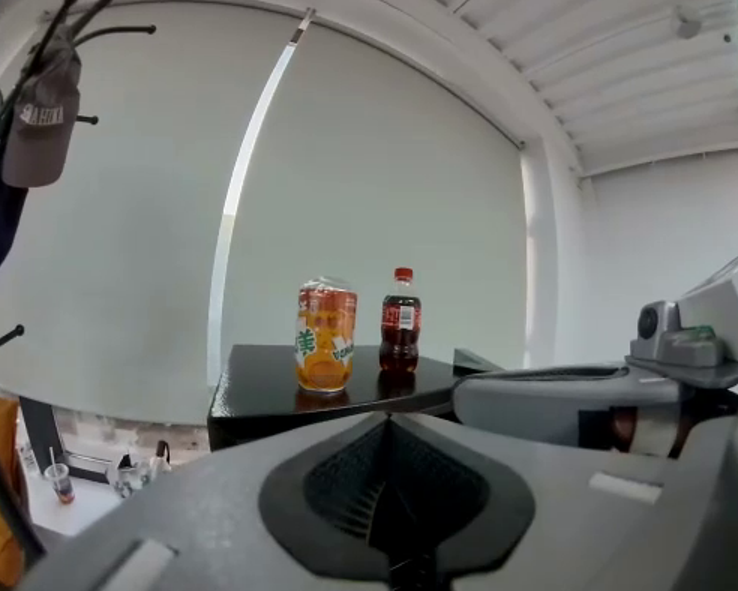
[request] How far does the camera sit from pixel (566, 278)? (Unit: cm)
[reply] Approx. 137.7 centimetres.
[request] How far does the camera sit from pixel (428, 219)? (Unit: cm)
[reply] Approx. 99.4 centimetres.
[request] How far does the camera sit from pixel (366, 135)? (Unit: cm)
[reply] Approx. 85.6 centimetres.
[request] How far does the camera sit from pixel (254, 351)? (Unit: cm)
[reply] Approx. 41.6 centimetres.
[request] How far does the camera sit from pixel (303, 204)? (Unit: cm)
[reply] Approx. 75.0 centimetres.
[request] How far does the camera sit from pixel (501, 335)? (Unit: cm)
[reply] Approx. 127.3 centimetres.
